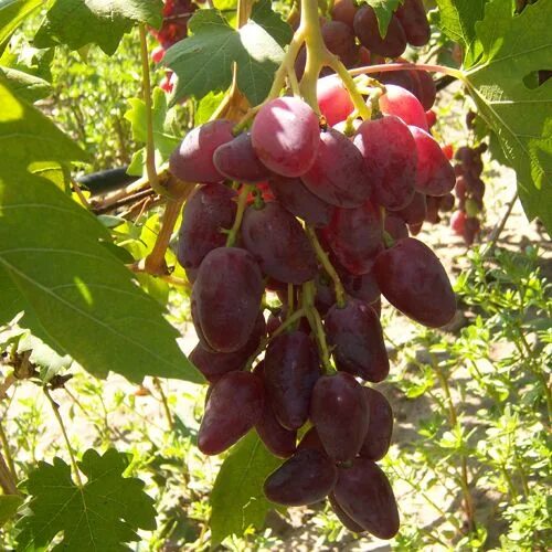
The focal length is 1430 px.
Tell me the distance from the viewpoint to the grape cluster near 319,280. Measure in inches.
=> roughly 18.4 inches
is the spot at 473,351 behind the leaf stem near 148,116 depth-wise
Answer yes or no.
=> yes
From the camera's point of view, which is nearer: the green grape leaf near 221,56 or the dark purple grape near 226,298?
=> the dark purple grape
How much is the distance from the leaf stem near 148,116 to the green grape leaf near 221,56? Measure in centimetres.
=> roughly 4.5 centimetres
